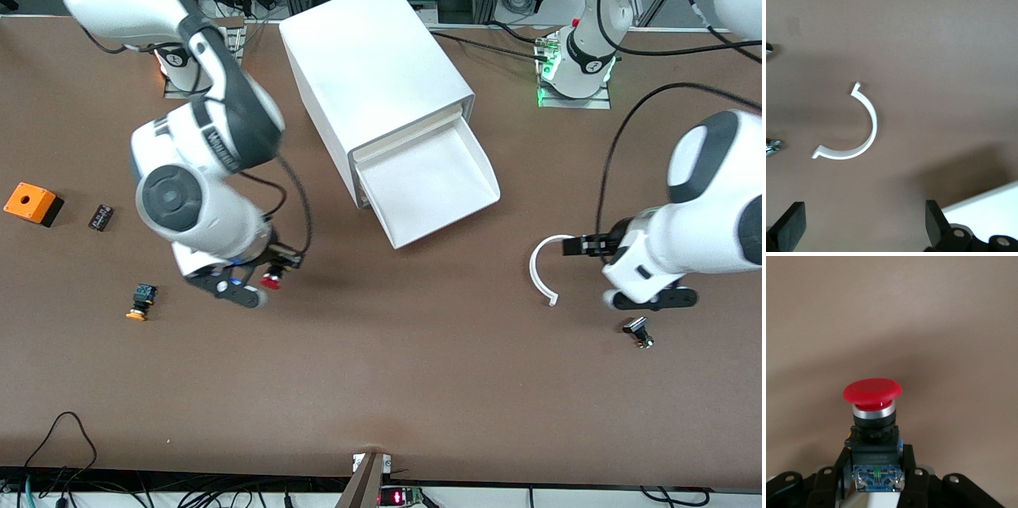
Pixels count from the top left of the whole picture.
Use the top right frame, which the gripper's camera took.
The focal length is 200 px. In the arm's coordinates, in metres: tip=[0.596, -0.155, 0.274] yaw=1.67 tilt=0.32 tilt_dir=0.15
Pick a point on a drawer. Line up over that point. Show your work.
Drawer: at (1009, 205)
Going straight down, the gripper lands at: (871, 105)
Error right in the picture ≈ 0.237 m
Error up in the picture ≈ -0.147 m
Picture right, in the arm's axes = (cos(yaw), sin(yaw)) = (cos(1.67), sin(1.67)) = (-0.099, 0.995)
Picture up, in the arm's axes = (-sin(yaw), cos(yaw)) = (-0.995, -0.099)
Move = error right × picture right + error up × picture up = 0.237 × (-0.099, 0.995) + (-0.147) × (-0.995, -0.099) = (0.123, 0.250) m
Goal = tip + move = (0.596, -0.155) + (0.123, 0.250) = (0.719, 0.095) m
Distance to move = √(0.123² + 0.250²) = 0.279 m
Lined up already (within 0.02 m)? 0.279 ≥ 0.02, so no
